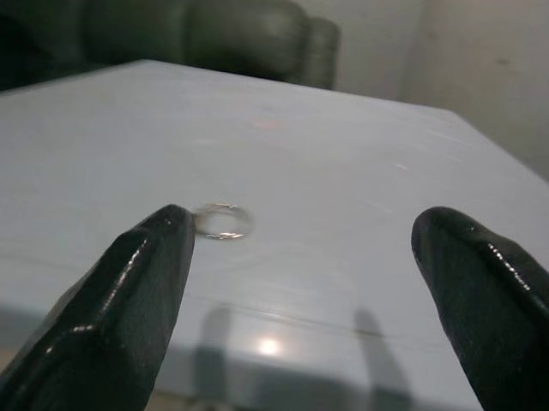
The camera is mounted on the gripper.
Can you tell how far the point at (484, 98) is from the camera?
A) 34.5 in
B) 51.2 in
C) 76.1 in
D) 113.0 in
A
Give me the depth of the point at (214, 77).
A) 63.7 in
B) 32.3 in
B
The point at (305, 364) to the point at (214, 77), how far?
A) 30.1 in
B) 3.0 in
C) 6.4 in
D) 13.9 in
A
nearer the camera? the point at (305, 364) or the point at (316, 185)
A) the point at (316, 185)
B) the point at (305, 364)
B
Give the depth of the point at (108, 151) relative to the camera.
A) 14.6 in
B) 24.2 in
A
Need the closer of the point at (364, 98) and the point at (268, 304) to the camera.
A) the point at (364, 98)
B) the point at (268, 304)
B
